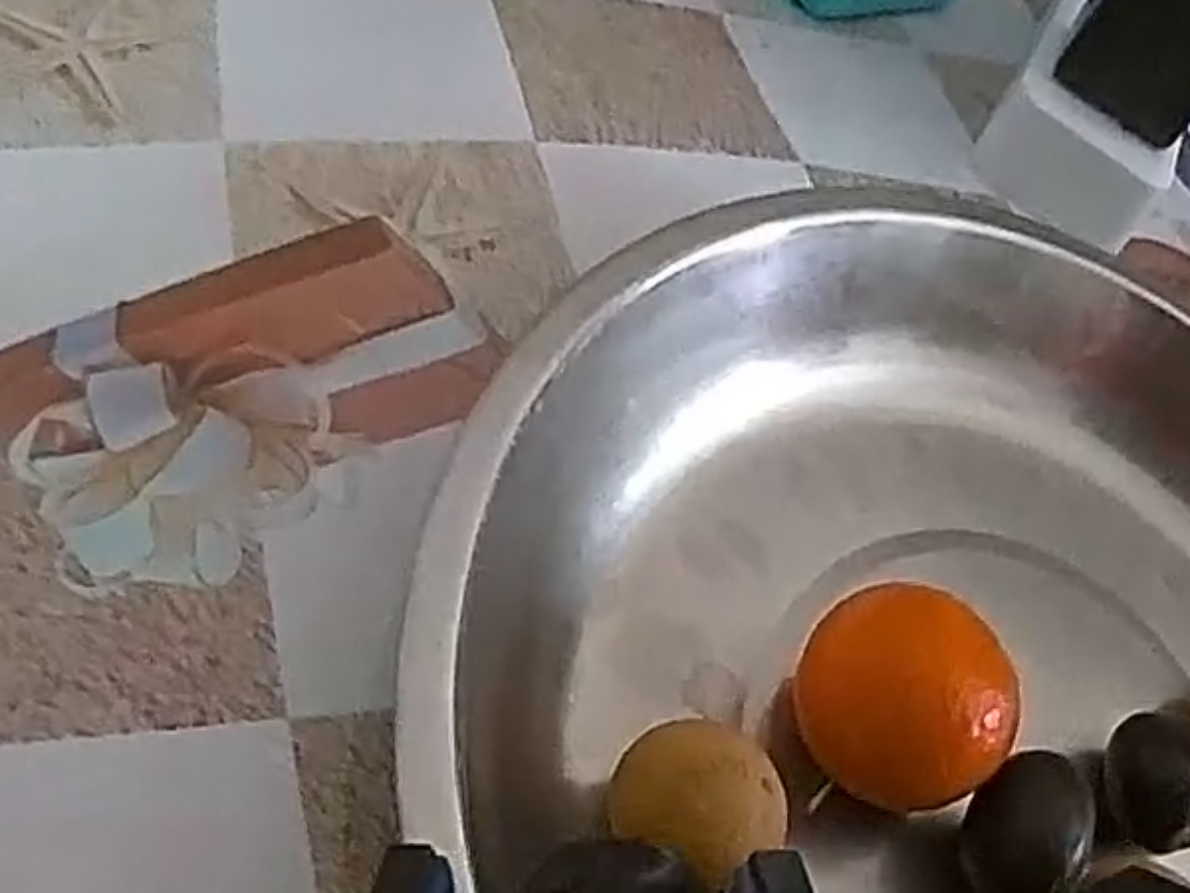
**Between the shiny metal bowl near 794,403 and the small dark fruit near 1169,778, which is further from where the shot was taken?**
The shiny metal bowl.

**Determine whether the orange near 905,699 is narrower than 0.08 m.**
Yes.

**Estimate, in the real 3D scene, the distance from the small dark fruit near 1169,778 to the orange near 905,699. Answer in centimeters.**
6.1 cm.

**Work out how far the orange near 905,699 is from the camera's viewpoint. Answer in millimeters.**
177 mm.

